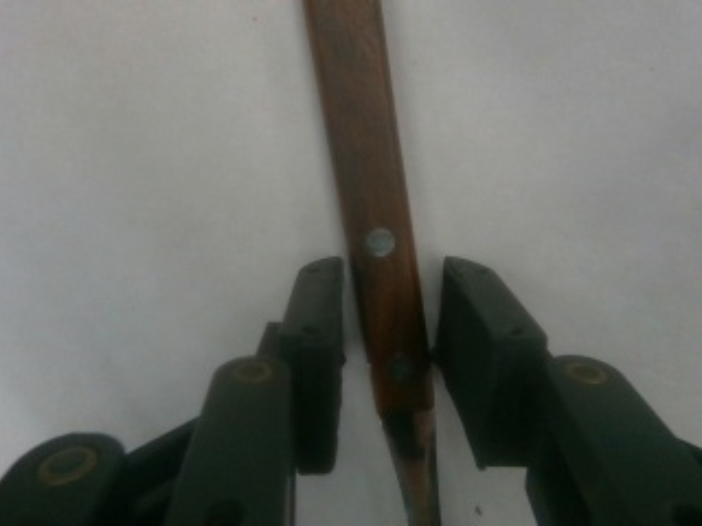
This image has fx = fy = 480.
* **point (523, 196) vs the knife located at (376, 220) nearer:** The knife located at (376, 220).
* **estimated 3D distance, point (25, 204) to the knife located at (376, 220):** 8.7 cm.
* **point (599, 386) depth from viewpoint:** 6.3 cm.
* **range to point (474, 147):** 10.8 cm.
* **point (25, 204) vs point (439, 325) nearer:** Point (439, 325).
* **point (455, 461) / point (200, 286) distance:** 7.3 cm.
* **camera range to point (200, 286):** 11.3 cm.
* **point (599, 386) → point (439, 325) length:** 3.4 cm.
